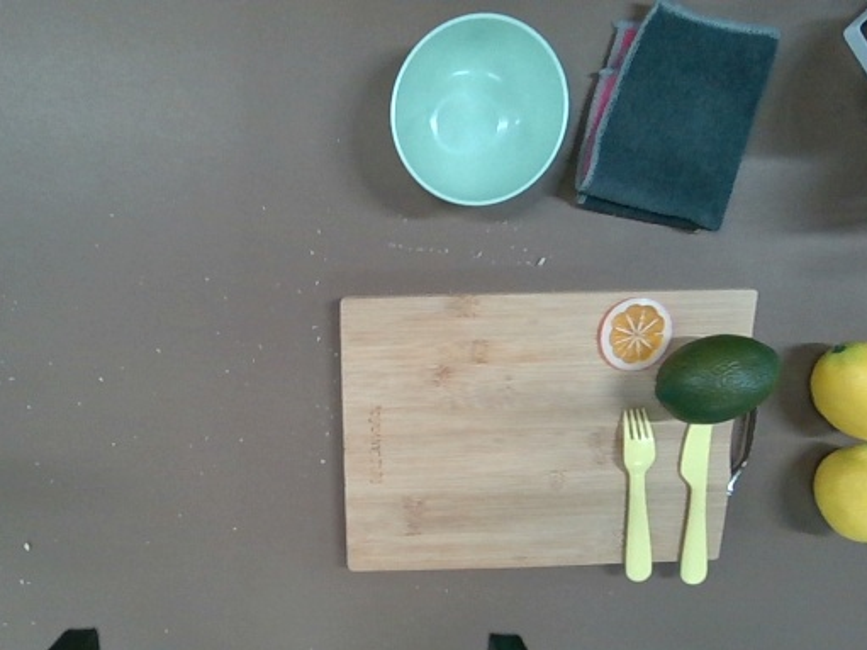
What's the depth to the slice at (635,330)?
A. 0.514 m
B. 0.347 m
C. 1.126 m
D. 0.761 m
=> A
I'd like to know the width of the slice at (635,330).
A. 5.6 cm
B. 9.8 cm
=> A
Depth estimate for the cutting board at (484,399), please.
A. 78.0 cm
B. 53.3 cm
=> B
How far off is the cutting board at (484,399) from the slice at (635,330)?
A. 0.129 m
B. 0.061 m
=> A
